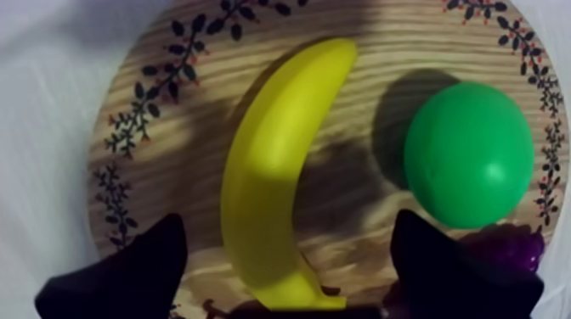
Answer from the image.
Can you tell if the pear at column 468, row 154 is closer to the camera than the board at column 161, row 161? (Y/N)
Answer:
Y.
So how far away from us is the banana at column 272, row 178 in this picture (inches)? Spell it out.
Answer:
Five inches.
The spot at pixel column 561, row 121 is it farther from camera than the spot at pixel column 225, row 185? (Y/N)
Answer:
Y.
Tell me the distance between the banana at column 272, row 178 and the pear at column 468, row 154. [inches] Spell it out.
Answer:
Three inches.
